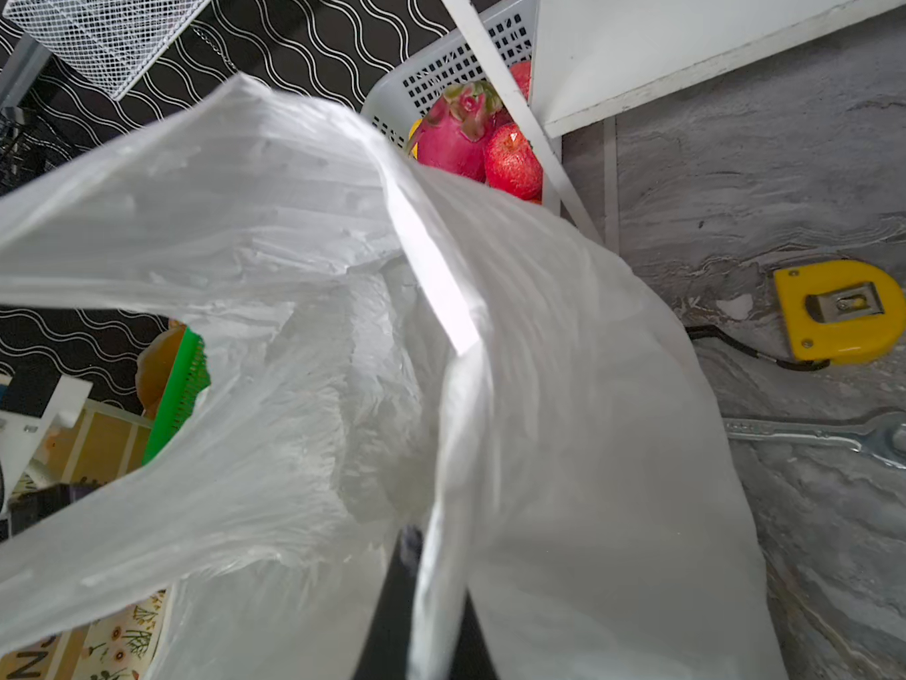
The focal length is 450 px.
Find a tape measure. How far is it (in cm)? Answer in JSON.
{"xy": [844, 306], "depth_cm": 25.8}
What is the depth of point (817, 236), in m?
0.302
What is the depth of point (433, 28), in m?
0.532
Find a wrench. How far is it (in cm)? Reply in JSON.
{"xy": [867, 434], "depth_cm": 24.6}
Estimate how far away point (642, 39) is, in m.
0.252
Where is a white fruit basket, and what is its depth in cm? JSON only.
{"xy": [443, 63], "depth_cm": 54.2}
